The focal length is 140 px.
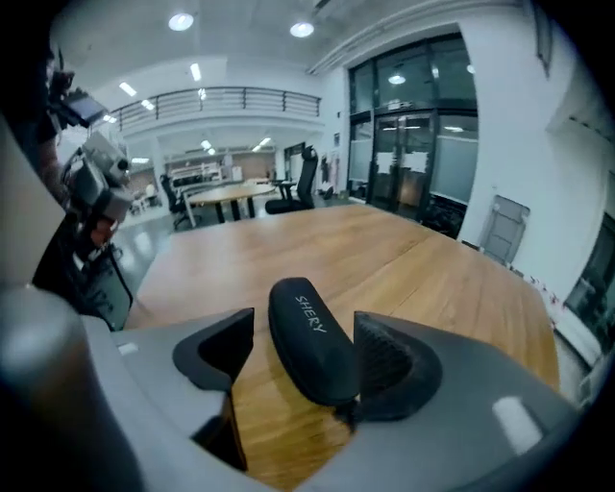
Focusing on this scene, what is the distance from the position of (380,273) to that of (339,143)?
431.0 cm

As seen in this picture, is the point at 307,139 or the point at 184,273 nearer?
the point at 184,273

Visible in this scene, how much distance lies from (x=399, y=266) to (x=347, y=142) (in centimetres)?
433.0

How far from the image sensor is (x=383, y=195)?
3.146 metres

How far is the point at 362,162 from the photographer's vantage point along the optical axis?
337.4 centimetres

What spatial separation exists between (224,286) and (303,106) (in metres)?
5.138

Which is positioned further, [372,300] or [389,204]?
[389,204]

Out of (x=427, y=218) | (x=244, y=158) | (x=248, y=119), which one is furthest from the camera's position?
(x=244, y=158)

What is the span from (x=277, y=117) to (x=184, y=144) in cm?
264.1

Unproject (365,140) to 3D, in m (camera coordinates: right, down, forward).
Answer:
(1.536, -2.548, 3.083)

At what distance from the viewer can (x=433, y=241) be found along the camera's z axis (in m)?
0.390

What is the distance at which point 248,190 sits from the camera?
145.1 cm

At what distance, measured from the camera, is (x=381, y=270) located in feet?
0.876

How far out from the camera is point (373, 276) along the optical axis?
9.91 inches

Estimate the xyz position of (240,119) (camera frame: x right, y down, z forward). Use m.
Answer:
(-1.631, -3.114, 2.881)

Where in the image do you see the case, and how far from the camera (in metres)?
[306, 327], 0.107 metres

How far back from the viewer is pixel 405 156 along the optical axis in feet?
7.957

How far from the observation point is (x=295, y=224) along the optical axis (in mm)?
482
